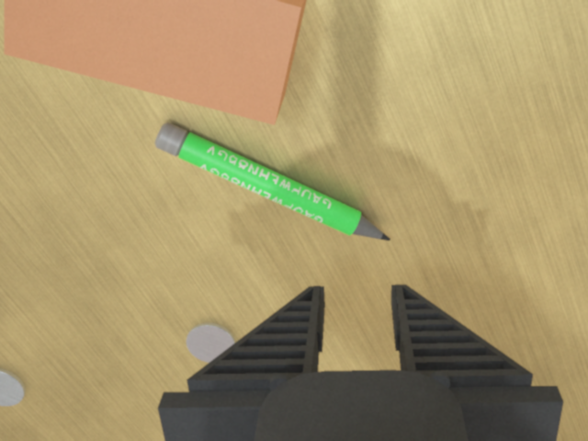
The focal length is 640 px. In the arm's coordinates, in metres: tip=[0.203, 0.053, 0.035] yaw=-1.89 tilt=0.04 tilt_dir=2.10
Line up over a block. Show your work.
Block: pixel (167, 47)
Going straight down, the gripper lands at: (359, 226)
Offset right in the picture ≈ -0.052 m
Offset up in the picture ≈ 0.068 m
Picture right, in the arm's axes = (cos(yaw), sin(yaw)) = (cos(-1.89), sin(-1.89)) = (-0.314, -0.949)
Picture up, in the arm's axes = (-sin(yaw), cos(yaw)) = (0.949, -0.314)
Move = offset right × picture right + offset up × picture up = -0.052 × (-0.314, -0.949) + 0.068 × (0.949, -0.314) = (0.081, 0.028) m
Goal = tip + move = (0.203, 0.053) + (0.081, 0.028) = (0.284, 0.081) m
Distance to move = √(0.081² + 0.028²) = 0.086 m
Already lined up (within 0.02 m)? 0.086 ≥ 0.02, so no
